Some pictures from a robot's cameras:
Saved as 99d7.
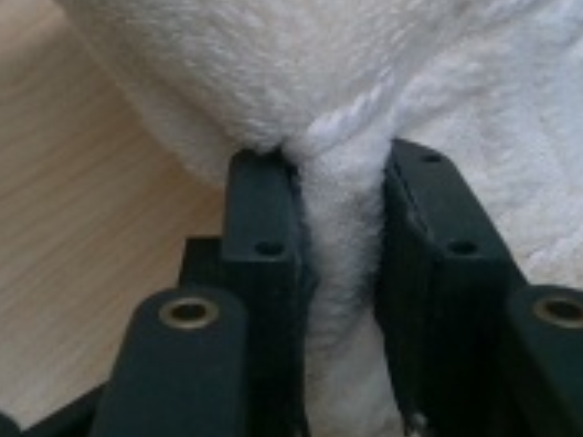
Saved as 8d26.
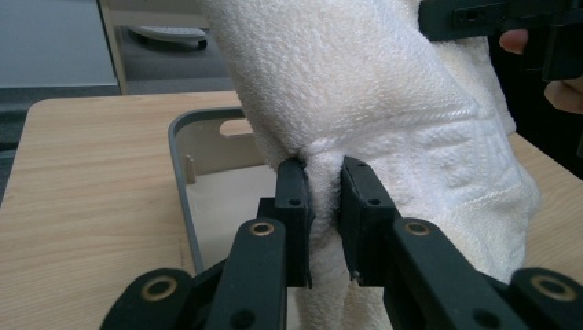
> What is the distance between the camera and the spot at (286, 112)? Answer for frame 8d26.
9.5 centimeters.
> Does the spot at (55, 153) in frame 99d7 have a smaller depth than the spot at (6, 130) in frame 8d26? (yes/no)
Yes.
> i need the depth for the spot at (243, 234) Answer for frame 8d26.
6.8 centimeters.
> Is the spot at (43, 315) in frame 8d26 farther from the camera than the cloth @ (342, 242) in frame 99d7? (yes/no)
Yes.
